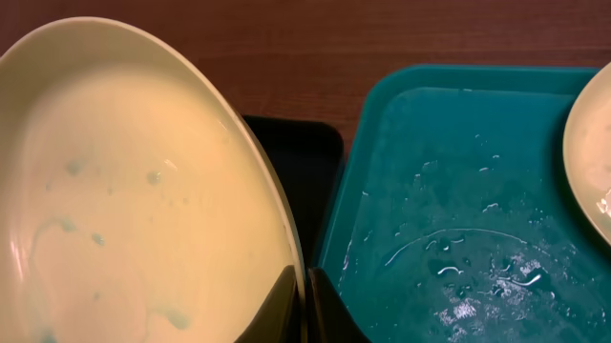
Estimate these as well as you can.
For the turquoise tray near (458, 191) to get to the lime-green plate near (125, 191), it must be dragged across the image to the left.
Pushing the lime-green plate near (125, 191) to the turquoise tray near (458, 191) moves it, in depth from the camera, farther
